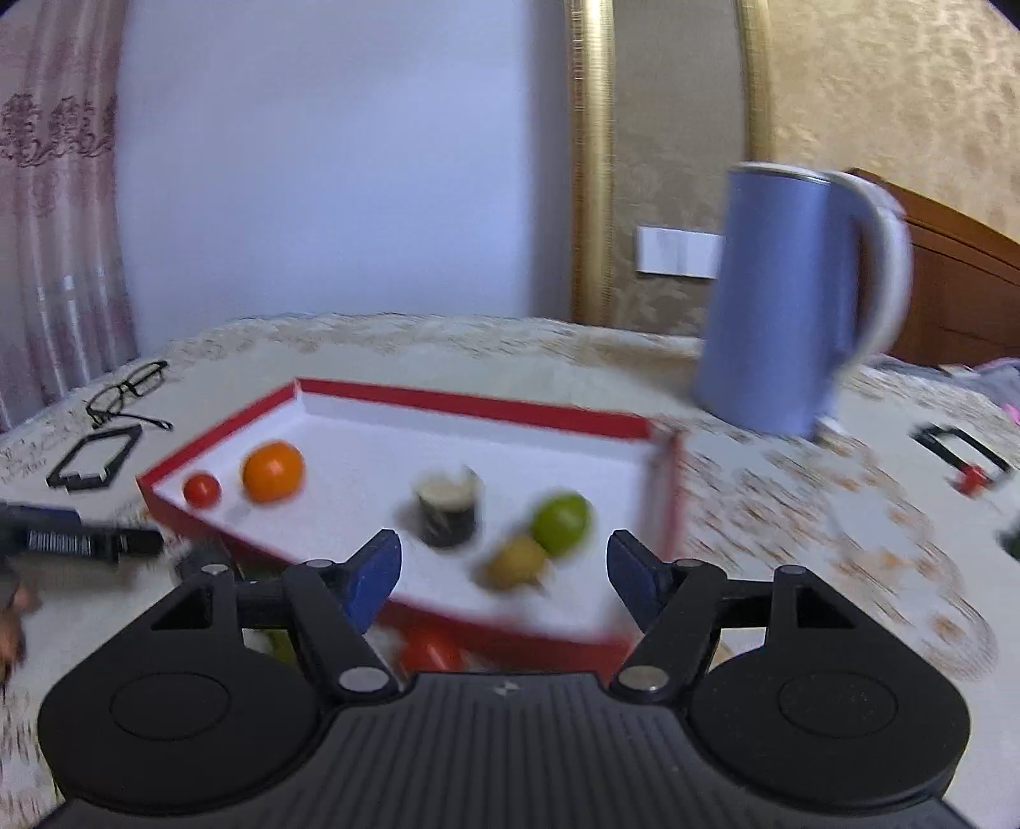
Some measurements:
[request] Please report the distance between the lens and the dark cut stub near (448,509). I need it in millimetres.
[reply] 237 millimetres
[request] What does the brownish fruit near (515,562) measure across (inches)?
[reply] 1 inch
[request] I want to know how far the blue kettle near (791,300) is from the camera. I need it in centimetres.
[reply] 33 centimetres
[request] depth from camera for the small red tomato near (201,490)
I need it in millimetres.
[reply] 266 millimetres
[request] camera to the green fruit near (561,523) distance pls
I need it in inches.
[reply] 9 inches
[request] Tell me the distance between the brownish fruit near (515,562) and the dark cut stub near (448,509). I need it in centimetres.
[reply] 5 centimetres
